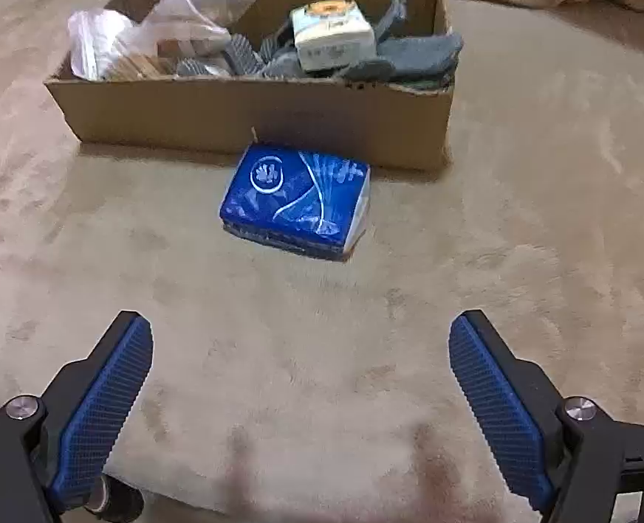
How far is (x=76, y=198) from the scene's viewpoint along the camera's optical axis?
277 millimetres

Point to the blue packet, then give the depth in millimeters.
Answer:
(297,201), 245 millimeters

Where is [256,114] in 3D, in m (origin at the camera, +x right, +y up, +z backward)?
(-0.037, 0.082, -0.244)

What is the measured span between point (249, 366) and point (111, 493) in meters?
0.52

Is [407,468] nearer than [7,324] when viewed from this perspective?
Yes

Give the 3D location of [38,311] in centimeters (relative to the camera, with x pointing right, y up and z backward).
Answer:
(-17.7, -3.8, -24.7)

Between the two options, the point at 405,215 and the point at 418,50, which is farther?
the point at 405,215

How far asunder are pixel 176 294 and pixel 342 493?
0.14 metres

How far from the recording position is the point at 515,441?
8.3cm

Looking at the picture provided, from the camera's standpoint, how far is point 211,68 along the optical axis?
269 mm

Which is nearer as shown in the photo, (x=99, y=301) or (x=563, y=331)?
(x=563, y=331)

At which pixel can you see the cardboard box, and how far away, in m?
(264, 114), 0.243 m

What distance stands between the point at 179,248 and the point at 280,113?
0.10 meters

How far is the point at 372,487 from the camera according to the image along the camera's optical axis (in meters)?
0.21

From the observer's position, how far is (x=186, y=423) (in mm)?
224

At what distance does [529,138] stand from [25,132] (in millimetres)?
397

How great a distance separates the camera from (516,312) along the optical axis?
0.759 feet

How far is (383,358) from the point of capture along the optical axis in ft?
0.75

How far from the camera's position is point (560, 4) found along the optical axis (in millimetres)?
374
